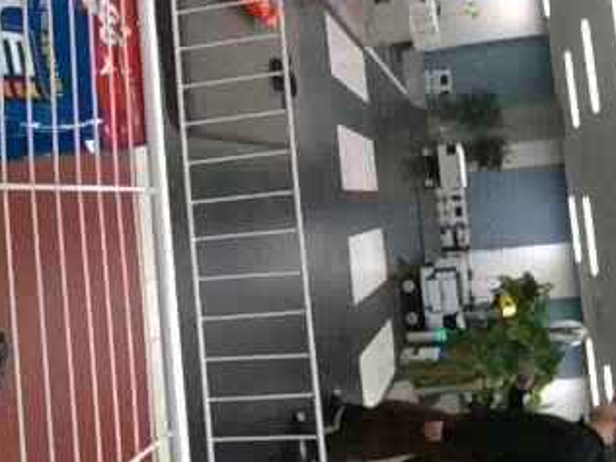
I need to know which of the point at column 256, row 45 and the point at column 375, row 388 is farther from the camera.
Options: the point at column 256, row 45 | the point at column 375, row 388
the point at column 375, row 388
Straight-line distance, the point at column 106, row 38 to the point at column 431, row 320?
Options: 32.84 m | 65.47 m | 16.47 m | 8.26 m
8.26 m
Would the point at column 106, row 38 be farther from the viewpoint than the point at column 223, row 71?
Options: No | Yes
No
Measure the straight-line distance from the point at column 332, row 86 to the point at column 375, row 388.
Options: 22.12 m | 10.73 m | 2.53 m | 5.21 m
2.53 m
